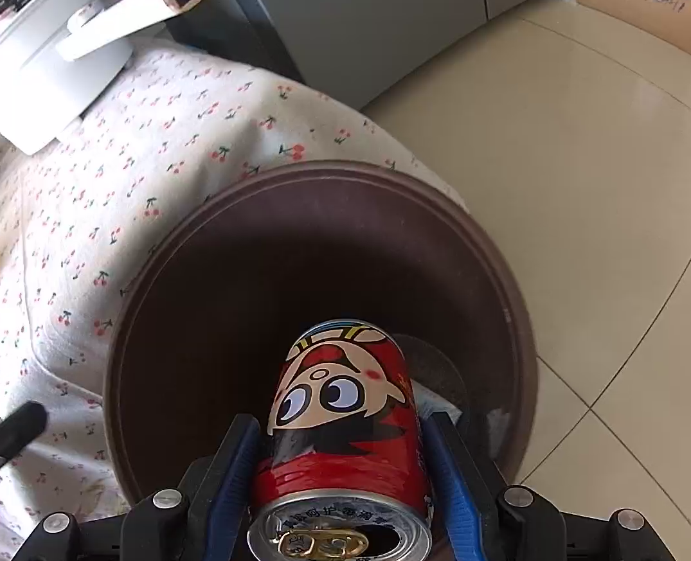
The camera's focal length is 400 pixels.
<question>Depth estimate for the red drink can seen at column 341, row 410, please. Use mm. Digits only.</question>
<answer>99</answer>
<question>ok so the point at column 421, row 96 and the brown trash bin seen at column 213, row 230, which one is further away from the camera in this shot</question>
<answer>point at column 421, row 96</answer>
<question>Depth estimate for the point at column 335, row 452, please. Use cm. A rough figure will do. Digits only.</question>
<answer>9</answer>
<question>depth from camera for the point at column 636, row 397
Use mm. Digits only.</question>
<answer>360</answer>
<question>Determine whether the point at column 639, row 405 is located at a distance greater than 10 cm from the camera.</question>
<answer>yes</answer>
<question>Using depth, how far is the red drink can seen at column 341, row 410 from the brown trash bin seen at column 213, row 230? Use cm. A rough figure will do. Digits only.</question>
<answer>20</answer>
